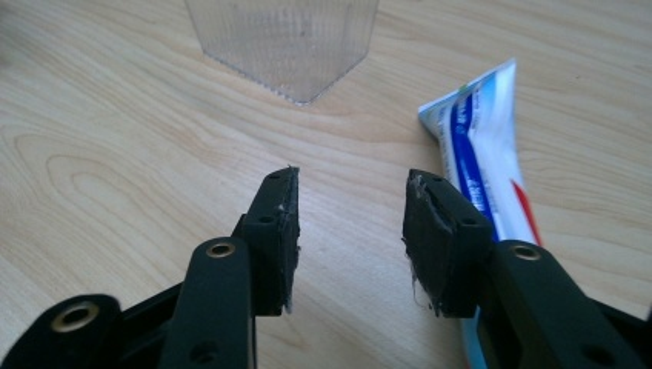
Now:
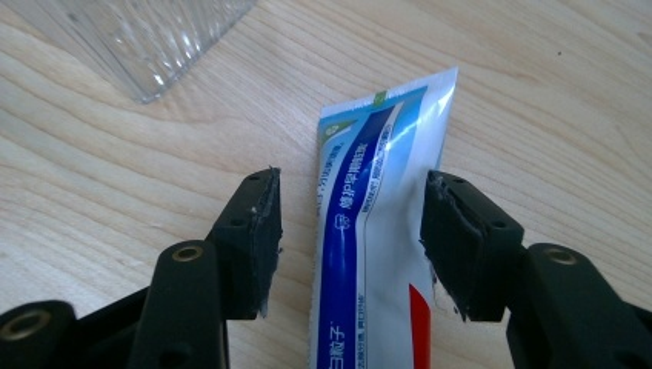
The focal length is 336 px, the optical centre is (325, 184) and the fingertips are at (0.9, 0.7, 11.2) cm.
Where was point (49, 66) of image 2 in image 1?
[245, 89]
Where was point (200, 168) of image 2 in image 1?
[343, 138]
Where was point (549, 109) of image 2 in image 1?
[581, 108]
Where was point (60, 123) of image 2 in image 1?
[253, 116]
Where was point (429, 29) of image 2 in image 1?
[481, 67]
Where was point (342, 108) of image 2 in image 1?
[435, 101]
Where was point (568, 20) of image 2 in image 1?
[578, 60]
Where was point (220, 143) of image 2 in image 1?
[354, 126]
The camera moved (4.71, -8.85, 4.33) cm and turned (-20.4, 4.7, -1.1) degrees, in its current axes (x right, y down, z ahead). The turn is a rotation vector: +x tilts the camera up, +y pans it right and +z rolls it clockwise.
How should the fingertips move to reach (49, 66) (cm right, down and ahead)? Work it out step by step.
Same point in image 1: (245, 89)
Lens distortion: small
With the camera's turn undone = (245, 89) rotated by (20.4, -4.7, 1.1) degrees = (200, -69)
Parallax in x = 200 - 49 = 151 px
Pixels from centre = 200 - 325 = -125 px
Depth = (focal length * move right - pixels from centre * move ahead) / parallax = (336 * 4.71 - (-125) * 4.33) / 151 = (1582.56 - (-541.25)) / 151 = 2123.81 / 151 = 14.1 cm
Right of the camera = (x - centre x) * depth / focal length = (49 - 325) * 14.1 / 336 = -11.6 cm
Down from the camera = (y - centre y) * depth / focal length = (66 - 184) * 14.1 / 336 = -5.0 cm
From the fingertips = (right, down, depth) - fingertips = (-11.6, -5.0, 14.1) - (0.9, 0.7, 11.2) = (-12.5, -5.7, 2.9) cm
Between the fingers? no
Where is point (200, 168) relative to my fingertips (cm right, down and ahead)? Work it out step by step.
Same point in image 1: (343, 138)
Lens distortion: small
With the camera's turn undone = (343, 138) rotated by (20.4, -4.7, 1.1) degrees = (318, 4)
Parallax in y = 4 - 168 = -164 px
Pixels from centre = 4 - 184 = -180 px
Depth = (focal length * move down - pixels from centre * move ahead) / parallax = (336 * (-8.85) - (-180) * 4.33) / (-164) = (-2973.6 - (-779.4)) / (-164) = -2194.2 / (-164) = 13.4 cm
Right of the camera = (x - centre x) * depth / focal length = (200 - 325) * 13.4 / 336 = -5.0 cm
Down from the camera = (y - centre y) * depth / focal length = (168 - 184) * 13.4 / 336 = -0.6 cm
From the fingertips = (right, down, depth) - fingertips = (-5.0, -0.6, 13.4) - (0.9, 0.7, 11.2) = (-5.9, -1.3, 2.2) cm
Between the fingers? no
